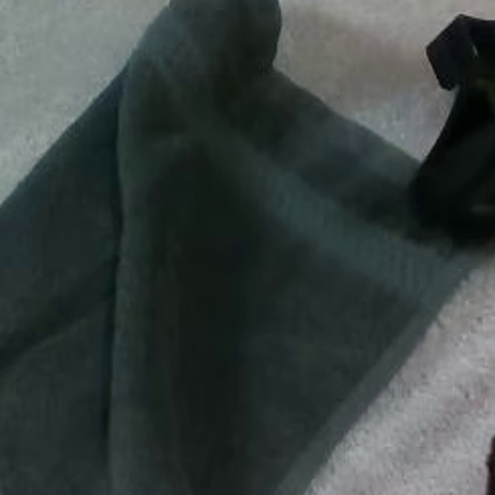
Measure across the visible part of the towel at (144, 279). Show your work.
True size: about 17.3 cm
Edges: (26, 176), (332, 443)
Size in the image = sqrt((332 - 26)^2 + (443 - 176)^2) = 406 px
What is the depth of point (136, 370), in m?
0.472
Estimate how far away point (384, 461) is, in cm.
44.9
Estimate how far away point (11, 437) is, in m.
0.460
